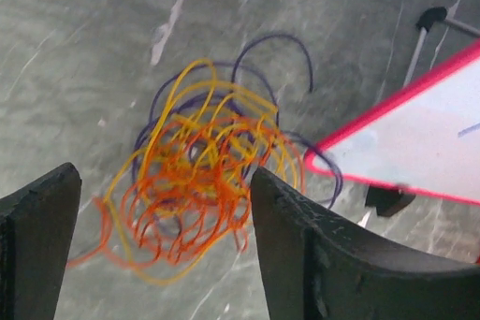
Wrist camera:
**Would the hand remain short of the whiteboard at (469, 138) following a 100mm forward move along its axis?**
no

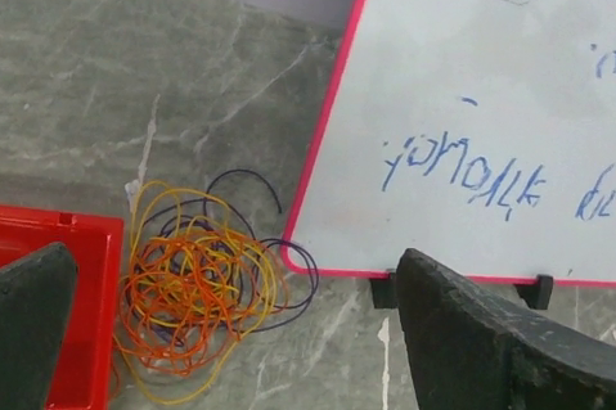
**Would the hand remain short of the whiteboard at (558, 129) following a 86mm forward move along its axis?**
yes

